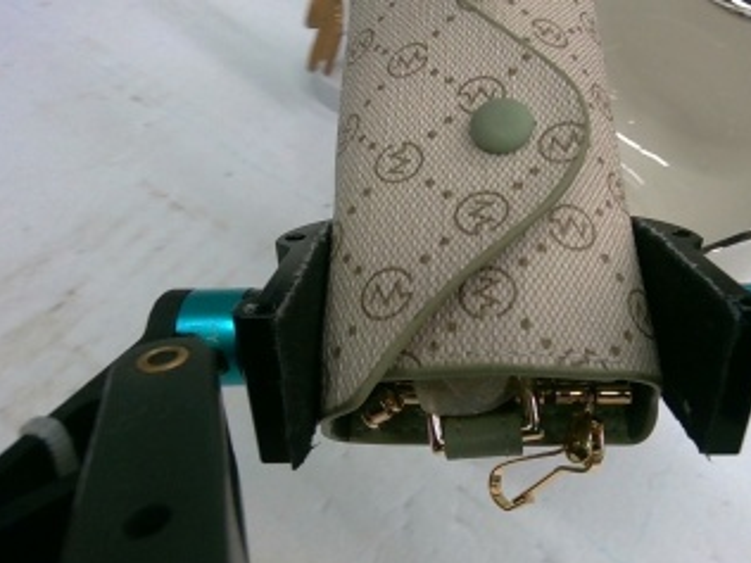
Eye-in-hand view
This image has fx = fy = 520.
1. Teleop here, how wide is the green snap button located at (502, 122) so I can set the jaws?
11 mm
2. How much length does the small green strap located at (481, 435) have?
12 mm
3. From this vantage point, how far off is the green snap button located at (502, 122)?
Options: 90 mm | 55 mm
90 mm
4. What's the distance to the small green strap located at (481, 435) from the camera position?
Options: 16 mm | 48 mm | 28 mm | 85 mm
85 mm
